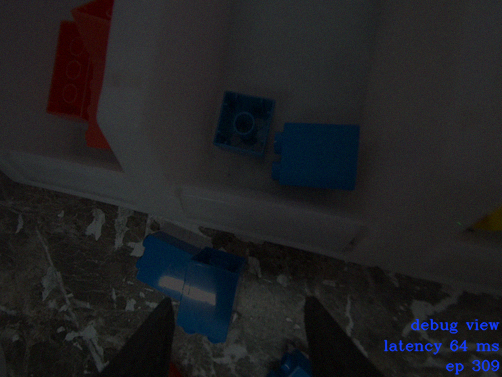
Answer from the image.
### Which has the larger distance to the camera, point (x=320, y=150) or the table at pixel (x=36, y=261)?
the table at pixel (x=36, y=261)

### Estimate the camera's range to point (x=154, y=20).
3.1 in

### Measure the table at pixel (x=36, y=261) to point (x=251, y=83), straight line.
9.1 in

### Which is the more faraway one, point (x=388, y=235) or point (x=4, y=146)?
point (x=4, y=146)

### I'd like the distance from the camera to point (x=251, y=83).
5.9 in

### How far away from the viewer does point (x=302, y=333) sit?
5.8 in

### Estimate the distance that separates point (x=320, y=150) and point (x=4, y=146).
7.7 in

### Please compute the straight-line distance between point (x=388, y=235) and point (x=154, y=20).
4.8 in

